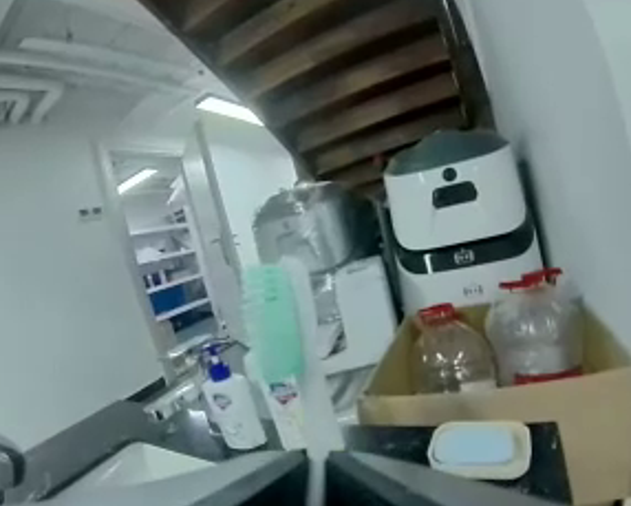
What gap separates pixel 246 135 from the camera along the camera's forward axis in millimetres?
3390

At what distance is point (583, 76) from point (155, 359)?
2884 mm

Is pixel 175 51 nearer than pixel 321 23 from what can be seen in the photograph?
No

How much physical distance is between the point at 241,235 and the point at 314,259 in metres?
1.378

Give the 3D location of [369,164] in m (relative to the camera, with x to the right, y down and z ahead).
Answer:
(0.399, -0.660, 2.438)

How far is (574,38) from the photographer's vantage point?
479mm

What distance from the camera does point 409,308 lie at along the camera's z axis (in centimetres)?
128.0

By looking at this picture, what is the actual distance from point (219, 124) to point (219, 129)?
0.204 feet

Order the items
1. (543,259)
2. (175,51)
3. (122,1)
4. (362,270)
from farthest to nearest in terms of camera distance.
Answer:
1. (175,51)
2. (122,1)
3. (543,259)
4. (362,270)

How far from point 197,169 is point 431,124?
6.736ft

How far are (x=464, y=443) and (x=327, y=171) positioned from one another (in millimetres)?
2387

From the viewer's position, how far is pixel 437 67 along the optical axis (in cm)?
177.1

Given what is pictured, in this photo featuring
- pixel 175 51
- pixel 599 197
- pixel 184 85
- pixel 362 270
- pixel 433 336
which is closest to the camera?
pixel 599 197

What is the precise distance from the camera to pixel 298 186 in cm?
161.2

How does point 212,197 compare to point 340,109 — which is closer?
point 340,109

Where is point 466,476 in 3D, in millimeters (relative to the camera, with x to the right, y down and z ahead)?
(154, 225, 278)

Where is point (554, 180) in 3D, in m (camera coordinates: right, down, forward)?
(0.745, -0.241, 0.907)

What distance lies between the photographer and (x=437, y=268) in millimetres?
1197

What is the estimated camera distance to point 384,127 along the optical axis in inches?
89.64

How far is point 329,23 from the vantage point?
1.632 metres

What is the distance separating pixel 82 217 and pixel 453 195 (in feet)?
8.000

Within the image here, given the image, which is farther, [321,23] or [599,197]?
[321,23]

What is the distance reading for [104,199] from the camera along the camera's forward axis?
2383 mm
